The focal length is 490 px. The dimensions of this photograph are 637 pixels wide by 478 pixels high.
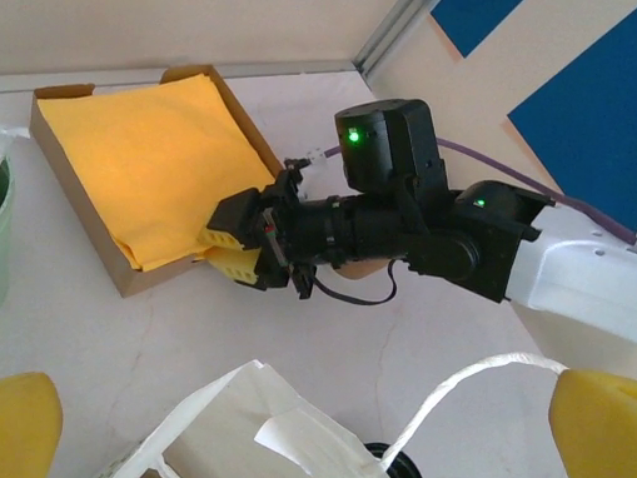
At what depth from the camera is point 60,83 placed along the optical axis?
534 mm

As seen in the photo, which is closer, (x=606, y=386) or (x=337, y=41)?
(x=606, y=386)

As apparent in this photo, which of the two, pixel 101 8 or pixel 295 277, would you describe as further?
pixel 101 8

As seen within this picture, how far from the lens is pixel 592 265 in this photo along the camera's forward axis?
29.8cm

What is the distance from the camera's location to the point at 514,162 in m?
0.74

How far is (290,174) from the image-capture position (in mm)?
433

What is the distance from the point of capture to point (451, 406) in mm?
586

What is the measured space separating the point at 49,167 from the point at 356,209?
30.8 centimetres

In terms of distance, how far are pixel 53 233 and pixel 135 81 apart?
0.24m

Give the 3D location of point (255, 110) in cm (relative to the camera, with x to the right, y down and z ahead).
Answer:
(-8.5, -17.4, 65.5)

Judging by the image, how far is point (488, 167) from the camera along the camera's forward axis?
2.528 feet

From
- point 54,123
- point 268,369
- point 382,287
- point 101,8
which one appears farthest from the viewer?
point 382,287

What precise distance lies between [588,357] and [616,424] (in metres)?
0.75

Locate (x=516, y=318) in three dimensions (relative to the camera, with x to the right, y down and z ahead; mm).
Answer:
(282, 113, 721)

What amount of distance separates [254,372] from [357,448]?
53mm

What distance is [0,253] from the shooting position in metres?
0.32

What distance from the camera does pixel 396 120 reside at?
352 millimetres

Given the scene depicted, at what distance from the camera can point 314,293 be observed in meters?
0.56

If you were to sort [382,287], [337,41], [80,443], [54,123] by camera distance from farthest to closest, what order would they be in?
[337,41] → [382,287] → [54,123] → [80,443]

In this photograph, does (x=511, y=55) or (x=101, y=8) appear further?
(x=511, y=55)

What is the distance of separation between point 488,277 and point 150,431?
298 millimetres

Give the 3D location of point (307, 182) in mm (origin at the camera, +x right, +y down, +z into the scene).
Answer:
(-11, -55, 473)

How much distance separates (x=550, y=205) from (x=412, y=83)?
541 mm
